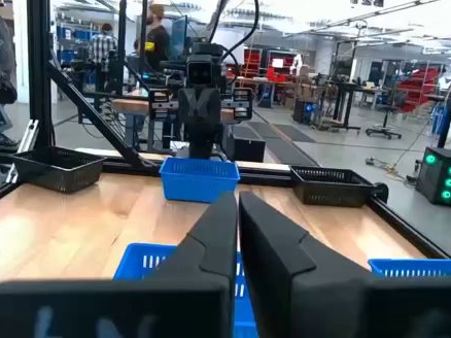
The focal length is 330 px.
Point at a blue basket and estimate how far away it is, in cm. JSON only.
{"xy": [197, 178], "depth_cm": 63.4}
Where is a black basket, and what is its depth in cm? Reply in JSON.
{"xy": [46, 166], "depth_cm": 62.0}
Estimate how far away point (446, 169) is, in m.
3.19
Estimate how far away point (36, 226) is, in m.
0.50
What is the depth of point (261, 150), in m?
2.54
